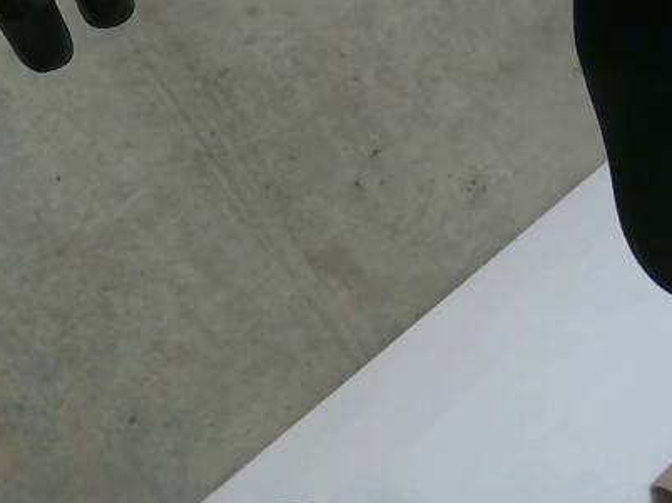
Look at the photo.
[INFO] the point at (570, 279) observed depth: 21.7 in
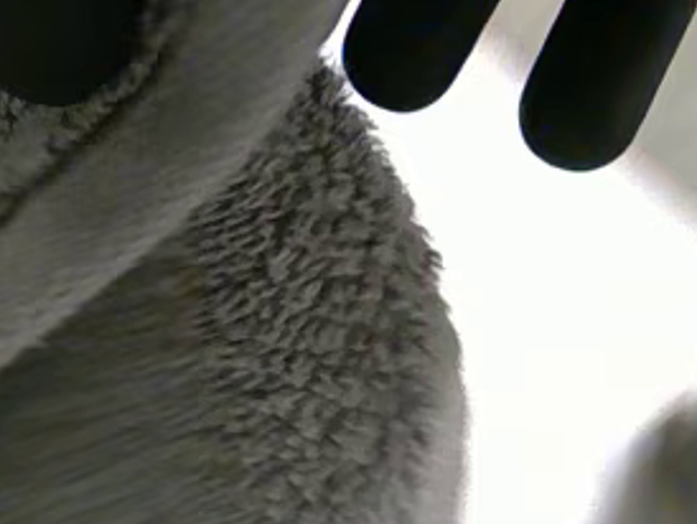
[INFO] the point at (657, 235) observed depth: 22.1 in
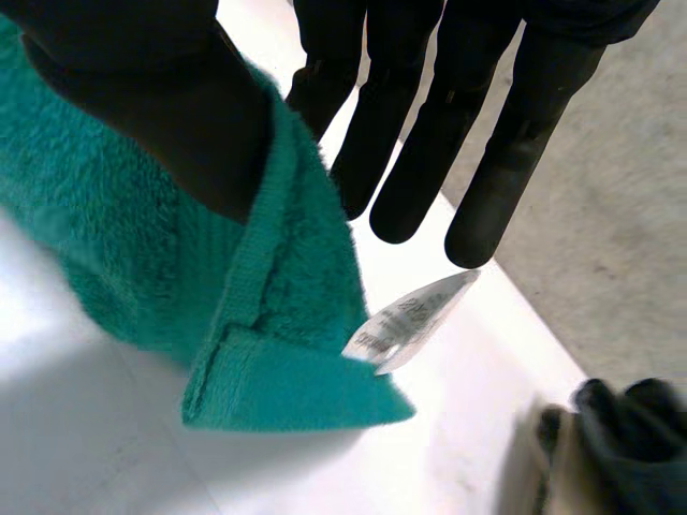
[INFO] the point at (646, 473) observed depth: 8.2 in
